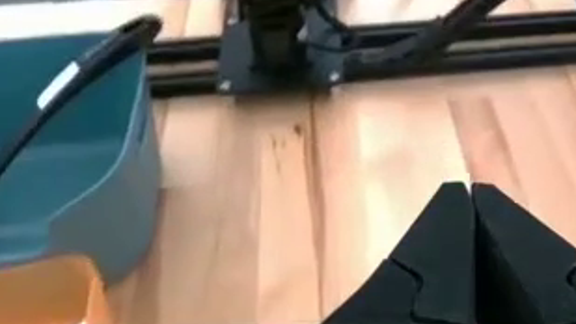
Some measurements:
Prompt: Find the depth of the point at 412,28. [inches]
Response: ~25.5 in

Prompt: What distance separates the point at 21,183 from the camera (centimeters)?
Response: ~58.5 cm

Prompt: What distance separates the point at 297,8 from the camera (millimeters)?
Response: ~580 mm

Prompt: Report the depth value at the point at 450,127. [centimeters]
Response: ~57.1 cm

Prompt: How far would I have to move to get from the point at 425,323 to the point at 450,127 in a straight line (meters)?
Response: ~0.533 m

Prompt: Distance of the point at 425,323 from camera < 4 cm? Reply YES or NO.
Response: NO

